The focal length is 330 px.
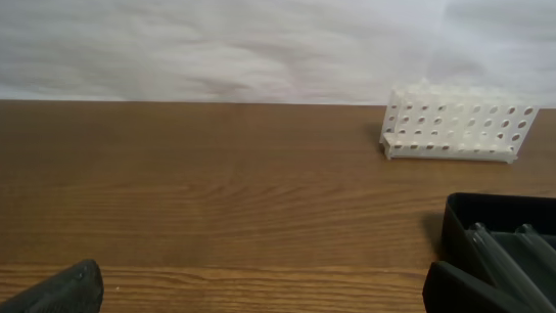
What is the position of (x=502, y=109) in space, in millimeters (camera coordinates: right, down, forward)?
(294, -61, 448)

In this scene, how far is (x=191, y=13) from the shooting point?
0.54 metres

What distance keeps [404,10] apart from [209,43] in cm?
33.1

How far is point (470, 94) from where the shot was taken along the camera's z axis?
45.0cm

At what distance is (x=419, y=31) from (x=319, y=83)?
18.7cm

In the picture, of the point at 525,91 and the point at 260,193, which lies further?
the point at 525,91

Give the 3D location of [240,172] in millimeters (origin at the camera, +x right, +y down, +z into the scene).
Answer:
(-50, 21, 437)

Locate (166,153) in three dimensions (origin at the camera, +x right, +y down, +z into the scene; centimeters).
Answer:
(-16.1, -0.4, 46.8)

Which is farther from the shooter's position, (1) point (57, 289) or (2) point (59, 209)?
(2) point (59, 209)

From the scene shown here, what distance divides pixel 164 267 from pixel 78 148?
279 mm

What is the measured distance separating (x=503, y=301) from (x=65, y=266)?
1.110ft

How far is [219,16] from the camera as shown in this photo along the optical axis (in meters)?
0.55

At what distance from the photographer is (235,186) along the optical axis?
0.41m

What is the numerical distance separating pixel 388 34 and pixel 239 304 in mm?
500

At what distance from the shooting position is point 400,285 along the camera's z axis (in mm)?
296

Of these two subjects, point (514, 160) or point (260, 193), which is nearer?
point (260, 193)

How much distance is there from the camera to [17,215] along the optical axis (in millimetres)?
350

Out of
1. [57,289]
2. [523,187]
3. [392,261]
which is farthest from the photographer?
[523,187]

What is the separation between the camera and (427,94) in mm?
444

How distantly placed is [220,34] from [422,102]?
0.34m

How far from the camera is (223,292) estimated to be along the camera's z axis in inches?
11.07

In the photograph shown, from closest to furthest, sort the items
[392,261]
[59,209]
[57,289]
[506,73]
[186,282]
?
[57,289] < [186,282] < [392,261] < [59,209] < [506,73]

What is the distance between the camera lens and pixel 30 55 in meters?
0.57
